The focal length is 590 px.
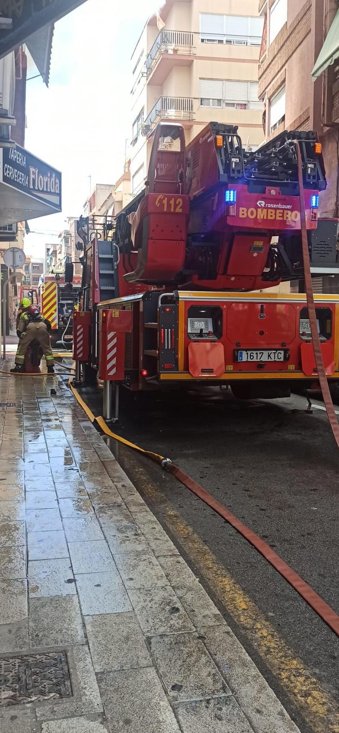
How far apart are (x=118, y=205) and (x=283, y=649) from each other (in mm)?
47915

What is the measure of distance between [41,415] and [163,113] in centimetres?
2762

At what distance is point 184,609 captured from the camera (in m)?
2.95

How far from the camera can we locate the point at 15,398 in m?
9.86

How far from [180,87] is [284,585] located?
33.0 metres

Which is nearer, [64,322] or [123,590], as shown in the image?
[123,590]

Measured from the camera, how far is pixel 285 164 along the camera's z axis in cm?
658

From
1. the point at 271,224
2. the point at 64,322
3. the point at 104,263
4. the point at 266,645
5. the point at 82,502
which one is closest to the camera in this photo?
the point at 266,645

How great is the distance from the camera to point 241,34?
31.3 meters

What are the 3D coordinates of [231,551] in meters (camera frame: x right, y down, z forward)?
(0.41, 1.21, 3.87)

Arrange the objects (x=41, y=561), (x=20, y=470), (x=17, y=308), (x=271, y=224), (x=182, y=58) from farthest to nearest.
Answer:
(x=17, y=308) > (x=182, y=58) > (x=271, y=224) > (x=20, y=470) > (x=41, y=561)

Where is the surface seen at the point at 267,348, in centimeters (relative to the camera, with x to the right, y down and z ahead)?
(117, -21, 702)

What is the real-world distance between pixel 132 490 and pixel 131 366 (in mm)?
2935

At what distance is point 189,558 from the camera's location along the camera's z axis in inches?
147

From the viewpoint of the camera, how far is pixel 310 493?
5.07 meters

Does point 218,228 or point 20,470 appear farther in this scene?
point 218,228

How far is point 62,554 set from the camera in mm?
3562

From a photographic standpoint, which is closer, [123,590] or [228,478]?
[123,590]

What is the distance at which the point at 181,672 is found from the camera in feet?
8.04

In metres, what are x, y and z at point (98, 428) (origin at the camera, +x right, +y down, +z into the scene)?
(-0.91, 0.80, 7.61)

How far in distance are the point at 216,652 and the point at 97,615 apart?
61cm

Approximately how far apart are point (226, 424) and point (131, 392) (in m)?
1.99

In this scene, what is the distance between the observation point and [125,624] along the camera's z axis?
2802 millimetres
